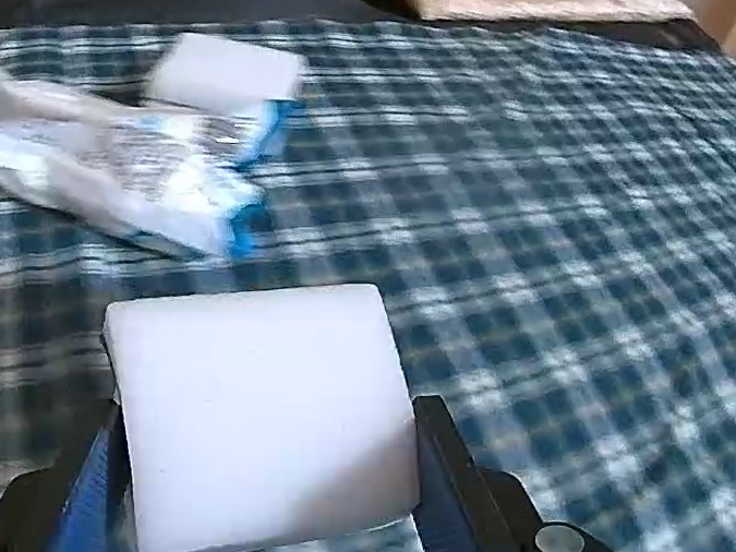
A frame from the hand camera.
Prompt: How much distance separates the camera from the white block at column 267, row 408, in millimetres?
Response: 108 millimetres

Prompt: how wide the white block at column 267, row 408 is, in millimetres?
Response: 48 millimetres

